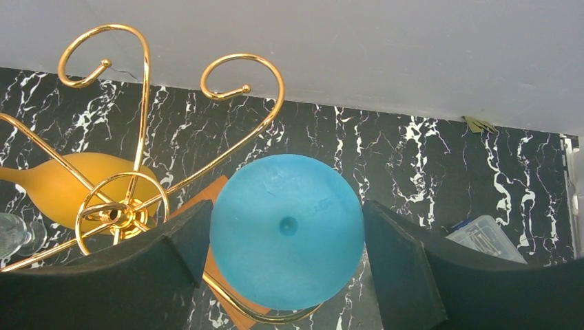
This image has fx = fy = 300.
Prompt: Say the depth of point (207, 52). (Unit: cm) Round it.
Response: 46 centimetres.

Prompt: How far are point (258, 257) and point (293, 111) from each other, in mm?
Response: 441 millimetres.

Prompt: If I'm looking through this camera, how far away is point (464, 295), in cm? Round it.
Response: 6 centimetres.

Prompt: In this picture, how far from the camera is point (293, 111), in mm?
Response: 549 millimetres.

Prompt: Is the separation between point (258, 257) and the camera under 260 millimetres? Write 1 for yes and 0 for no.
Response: 1

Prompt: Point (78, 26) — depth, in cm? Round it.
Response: 45 centimetres.

